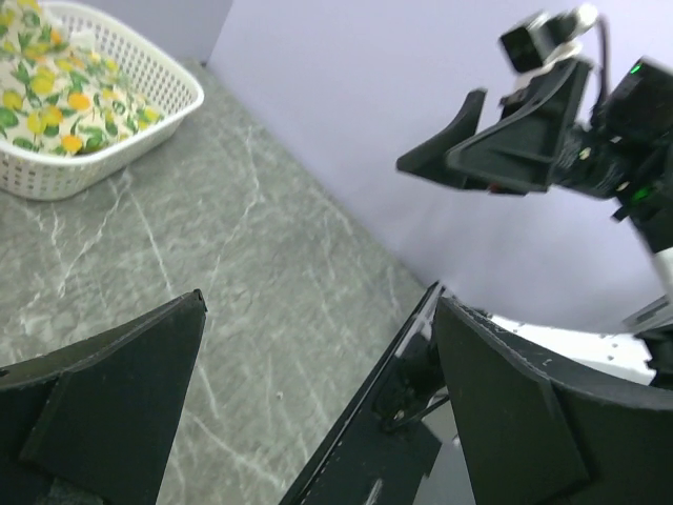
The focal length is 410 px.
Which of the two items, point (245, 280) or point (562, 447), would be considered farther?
point (245, 280)

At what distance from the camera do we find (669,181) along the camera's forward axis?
35.6 cm

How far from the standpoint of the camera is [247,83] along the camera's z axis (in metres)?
0.90

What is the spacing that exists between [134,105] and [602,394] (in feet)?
2.09

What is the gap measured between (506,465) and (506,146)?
0.876ft

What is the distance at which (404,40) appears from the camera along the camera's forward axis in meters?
0.73

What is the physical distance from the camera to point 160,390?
0.371 feet

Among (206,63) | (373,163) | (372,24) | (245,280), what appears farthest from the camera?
(206,63)

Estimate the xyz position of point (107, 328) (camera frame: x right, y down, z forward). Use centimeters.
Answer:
(-23.4, 7.6, 42.0)

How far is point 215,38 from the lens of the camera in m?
0.89

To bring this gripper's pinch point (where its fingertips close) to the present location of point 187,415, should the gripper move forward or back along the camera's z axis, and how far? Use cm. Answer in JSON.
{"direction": "forward", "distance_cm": 26.2}

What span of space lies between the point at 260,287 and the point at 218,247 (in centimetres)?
8.2

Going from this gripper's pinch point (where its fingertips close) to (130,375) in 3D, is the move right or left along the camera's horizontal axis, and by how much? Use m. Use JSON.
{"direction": "left", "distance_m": 0.043}

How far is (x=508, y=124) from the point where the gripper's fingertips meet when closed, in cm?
23.2

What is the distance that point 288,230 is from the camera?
694mm

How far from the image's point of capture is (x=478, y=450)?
0.340 ft

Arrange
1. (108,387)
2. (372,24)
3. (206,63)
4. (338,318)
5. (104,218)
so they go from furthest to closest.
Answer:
(206,63) → (372,24) → (338,318) → (104,218) → (108,387)

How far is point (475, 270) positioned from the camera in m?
0.83

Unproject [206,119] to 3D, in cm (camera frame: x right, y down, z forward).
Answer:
(-24.0, -25.4, 76.6)

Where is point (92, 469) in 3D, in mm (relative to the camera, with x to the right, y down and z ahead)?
(-49, 44, 83)

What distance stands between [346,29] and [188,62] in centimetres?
34.7

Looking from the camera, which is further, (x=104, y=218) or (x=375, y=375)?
(x=375, y=375)

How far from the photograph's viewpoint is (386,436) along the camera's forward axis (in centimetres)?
53.2

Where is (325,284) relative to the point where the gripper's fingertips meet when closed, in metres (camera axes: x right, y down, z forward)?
(-0.009, 0.029, 0.511)

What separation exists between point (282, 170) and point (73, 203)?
39.0 cm

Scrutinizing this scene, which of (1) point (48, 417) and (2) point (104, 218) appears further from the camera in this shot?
(2) point (104, 218)

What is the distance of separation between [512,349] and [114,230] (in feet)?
1.68
